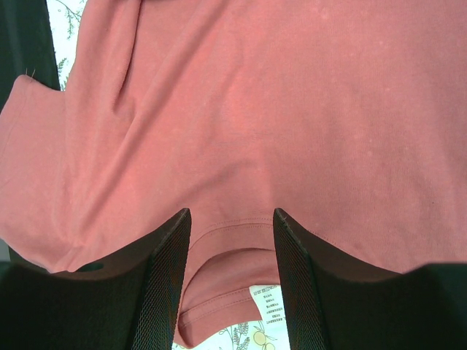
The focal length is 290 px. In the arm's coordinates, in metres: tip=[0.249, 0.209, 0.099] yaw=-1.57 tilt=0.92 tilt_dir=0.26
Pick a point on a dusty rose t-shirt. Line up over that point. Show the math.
Dusty rose t-shirt: pixel (230, 111)
Spot straight below the gripper: (267, 202)
Gap right in the picture ≈ -0.031 m
Gap up in the picture ≈ 0.075 m
Picture right, in the arm's axes = (cos(yaw), sin(yaw)) = (cos(-1.57), sin(-1.57)) = (0.001, -1.000)
Picture up, in the arm's axes = (-sin(yaw), cos(yaw)) = (1.000, 0.001)
Move = gap right × picture right + gap up × picture up = -0.031 × (0.001, -1.000) + 0.075 × (1.000, 0.001) = (0.075, 0.031) m
Target = tip + move = (0.249, 0.209) + (0.075, 0.031) = (0.324, 0.240) m
Distance to move = √(0.075² + 0.031²) = 0.081 m
Lined up already (within 0.02 m)? 0.081 ≥ 0.02, so no
